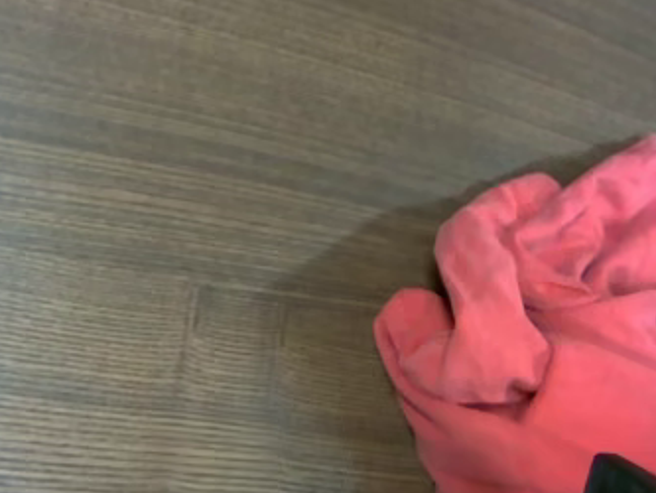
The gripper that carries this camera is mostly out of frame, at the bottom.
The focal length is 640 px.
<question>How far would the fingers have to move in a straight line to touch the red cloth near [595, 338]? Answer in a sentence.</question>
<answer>The gap between the jaw tips and the red cloth near [595, 338] is about 0.185 m.</answer>
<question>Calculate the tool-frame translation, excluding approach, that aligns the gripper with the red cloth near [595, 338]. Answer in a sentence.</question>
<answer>The alignment correction needed for the red cloth near [595, 338] in the gripper's frame is 0.118 m to the right and 0.058 m down.</answer>
